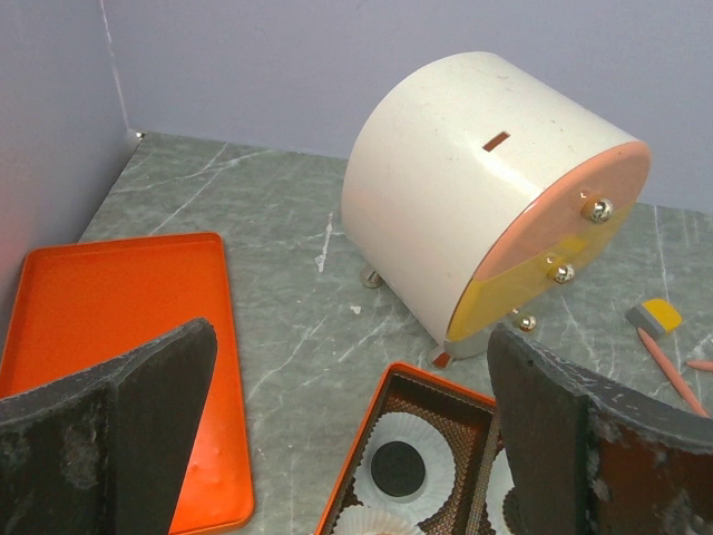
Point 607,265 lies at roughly 63.2 centimetres from the camera.
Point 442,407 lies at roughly 44.2 centimetres from the camera.
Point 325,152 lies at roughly 71.6 centimetres from the camera.
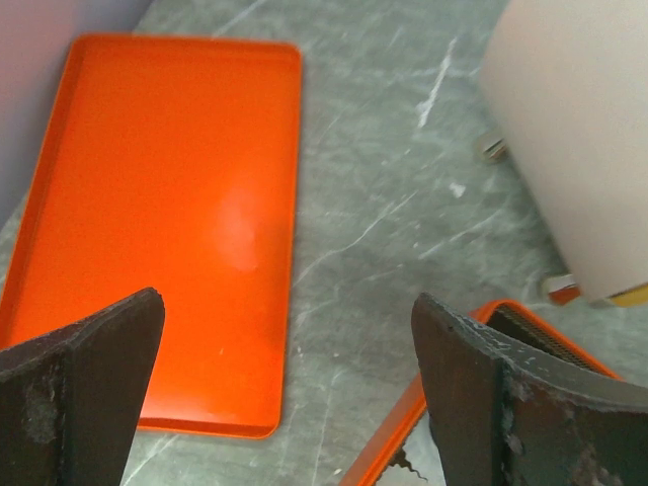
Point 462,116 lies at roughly 38.7 centimetres from the camera.
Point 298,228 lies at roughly 34.2 centimetres from the camera.
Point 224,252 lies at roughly 33.0 centimetres from the camera.
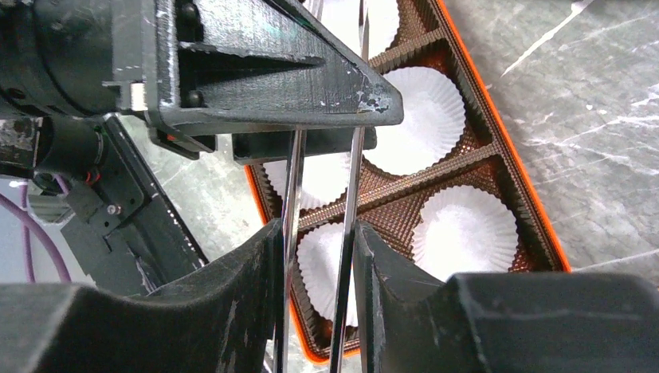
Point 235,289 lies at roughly 7.9 centimetres from the camera.
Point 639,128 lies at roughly 27.7 centimetres from the camera.
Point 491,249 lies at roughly 27.3 centimetres from the camera.
